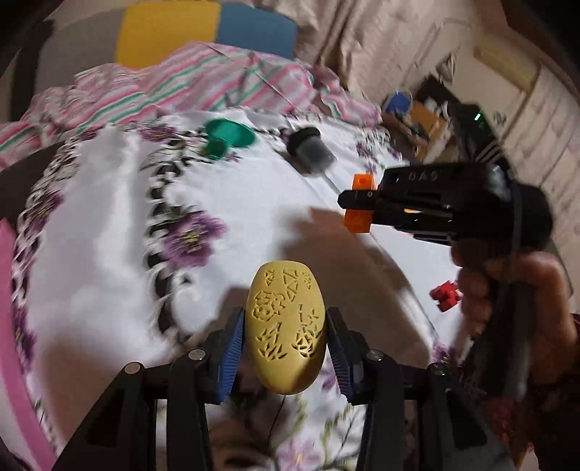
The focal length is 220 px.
- Check whether the width of the yellow egg-shaped case is under 90 mm. Answer yes or no.
- yes
- distance from camera to the yellow egg-shaped case? Answer in millimetres. Tell me briefly.
- Maybe 107 mm.
